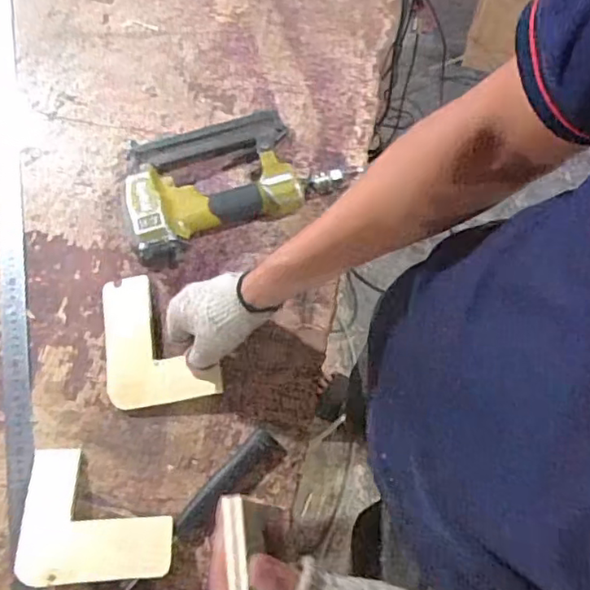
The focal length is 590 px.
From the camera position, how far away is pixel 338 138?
0.708 m

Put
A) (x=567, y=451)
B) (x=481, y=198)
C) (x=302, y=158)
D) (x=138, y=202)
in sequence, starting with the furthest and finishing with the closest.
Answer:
(x=302, y=158) > (x=138, y=202) > (x=481, y=198) > (x=567, y=451)

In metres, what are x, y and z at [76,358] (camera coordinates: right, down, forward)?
(-0.240, 0.069, 0.651)

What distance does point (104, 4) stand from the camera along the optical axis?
2.523ft

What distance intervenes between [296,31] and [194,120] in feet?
0.567

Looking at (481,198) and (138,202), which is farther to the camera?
(138,202)

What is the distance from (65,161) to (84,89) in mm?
102

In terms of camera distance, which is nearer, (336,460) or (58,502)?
(58,502)

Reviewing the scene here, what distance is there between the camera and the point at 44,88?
0.742 metres

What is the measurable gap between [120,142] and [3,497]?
0.419m

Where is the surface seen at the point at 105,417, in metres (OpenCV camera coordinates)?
(-0.201, 0.130, 0.630)

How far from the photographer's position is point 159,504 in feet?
1.992

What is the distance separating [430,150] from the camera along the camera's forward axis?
42.8 centimetres

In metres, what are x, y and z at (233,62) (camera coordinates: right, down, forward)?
(-0.078, -0.298, 0.740)

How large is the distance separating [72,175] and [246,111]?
0.227m

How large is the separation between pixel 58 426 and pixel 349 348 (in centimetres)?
83.2

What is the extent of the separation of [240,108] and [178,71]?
9.7 cm

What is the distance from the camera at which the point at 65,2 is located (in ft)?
2.506

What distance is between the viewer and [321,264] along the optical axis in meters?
0.498

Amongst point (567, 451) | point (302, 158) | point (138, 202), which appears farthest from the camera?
point (302, 158)

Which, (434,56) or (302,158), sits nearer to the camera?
(302,158)

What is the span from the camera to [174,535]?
585mm

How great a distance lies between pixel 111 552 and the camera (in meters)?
0.564
